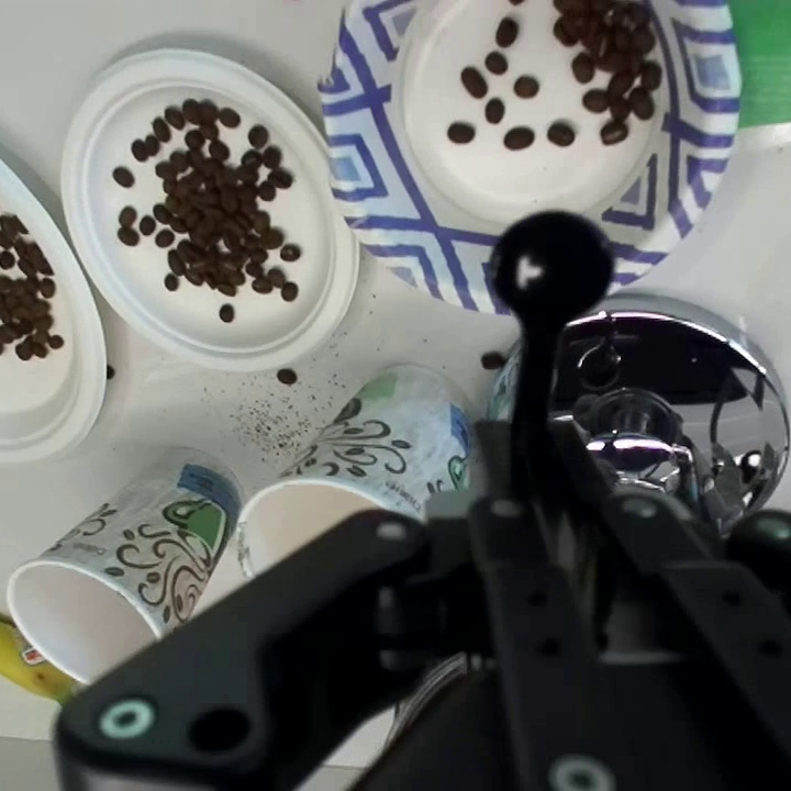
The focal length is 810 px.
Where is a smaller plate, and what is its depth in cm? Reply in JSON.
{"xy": [275, 331], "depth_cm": 39.6}
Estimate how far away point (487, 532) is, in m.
0.121
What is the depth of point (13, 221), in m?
0.414
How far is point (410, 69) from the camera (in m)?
0.313
